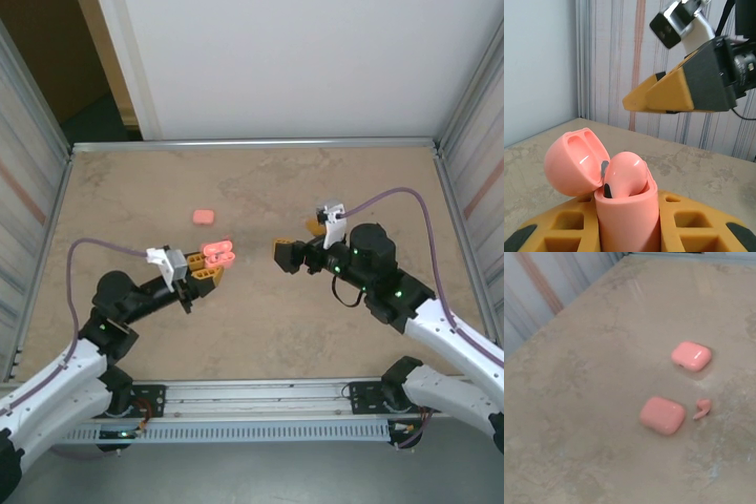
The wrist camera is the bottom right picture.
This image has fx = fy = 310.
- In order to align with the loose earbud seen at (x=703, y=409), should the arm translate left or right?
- right
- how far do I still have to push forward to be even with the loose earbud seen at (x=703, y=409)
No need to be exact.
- 26 centimeters
